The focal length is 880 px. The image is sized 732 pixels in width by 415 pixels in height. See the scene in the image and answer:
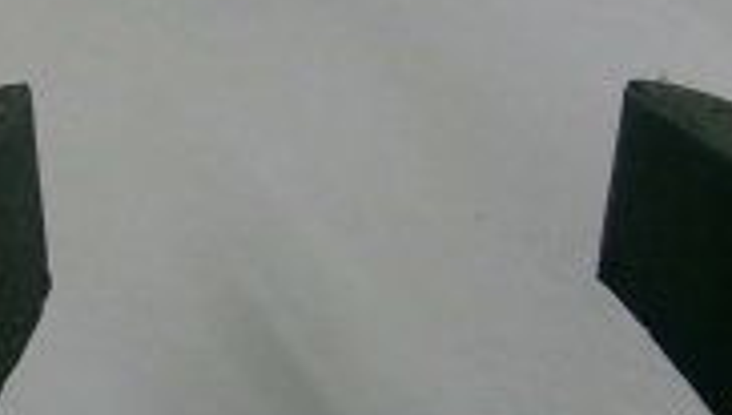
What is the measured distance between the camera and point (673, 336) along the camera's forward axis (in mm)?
100

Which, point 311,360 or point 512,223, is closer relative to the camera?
point 311,360

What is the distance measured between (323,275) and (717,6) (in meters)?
0.13

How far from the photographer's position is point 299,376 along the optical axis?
16.5 centimetres

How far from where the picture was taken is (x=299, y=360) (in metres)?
0.17

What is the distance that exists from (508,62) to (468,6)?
20 millimetres

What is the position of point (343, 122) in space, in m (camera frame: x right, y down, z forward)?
(-0.005, -0.019, 0.199)

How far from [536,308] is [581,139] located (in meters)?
0.05

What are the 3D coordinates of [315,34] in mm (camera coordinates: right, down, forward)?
(-13, -42, 213)

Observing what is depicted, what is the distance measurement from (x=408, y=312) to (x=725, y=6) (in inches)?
5.06

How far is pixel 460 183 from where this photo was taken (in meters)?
0.19

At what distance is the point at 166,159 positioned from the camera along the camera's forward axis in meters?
0.19

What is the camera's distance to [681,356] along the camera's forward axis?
0.325 ft

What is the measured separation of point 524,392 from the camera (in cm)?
17.0

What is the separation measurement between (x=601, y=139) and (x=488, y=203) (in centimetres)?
3.4

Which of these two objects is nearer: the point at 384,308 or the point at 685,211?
the point at 685,211

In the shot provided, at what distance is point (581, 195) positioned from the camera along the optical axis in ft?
0.65

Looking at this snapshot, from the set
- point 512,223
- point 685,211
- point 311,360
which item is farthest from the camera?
point 512,223

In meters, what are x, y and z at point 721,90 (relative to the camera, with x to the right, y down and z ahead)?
(0.085, -0.028, 0.220)

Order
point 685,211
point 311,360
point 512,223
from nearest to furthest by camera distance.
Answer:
1. point 685,211
2. point 311,360
3. point 512,223

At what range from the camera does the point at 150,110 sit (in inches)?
7.61
